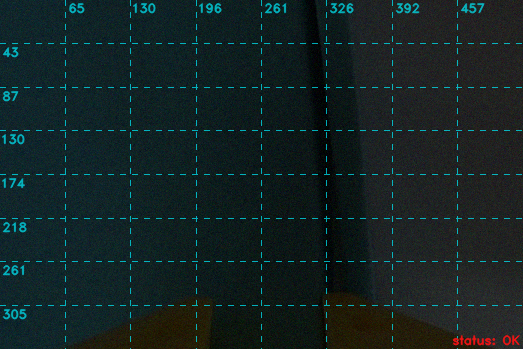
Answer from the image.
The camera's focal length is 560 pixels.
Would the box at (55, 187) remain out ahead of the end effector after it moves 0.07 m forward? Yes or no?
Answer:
no
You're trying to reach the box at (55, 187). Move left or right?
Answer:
left
